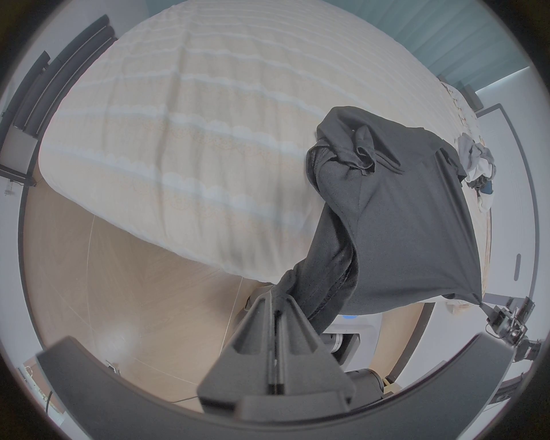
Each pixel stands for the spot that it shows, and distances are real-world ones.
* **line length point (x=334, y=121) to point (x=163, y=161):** 20cm
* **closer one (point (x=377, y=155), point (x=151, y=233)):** point (x=151, y=233)
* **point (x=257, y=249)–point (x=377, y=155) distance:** 20cm
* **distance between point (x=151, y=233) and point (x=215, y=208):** 8cm
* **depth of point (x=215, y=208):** 14cm
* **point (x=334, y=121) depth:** 14cm
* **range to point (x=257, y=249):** 15cm
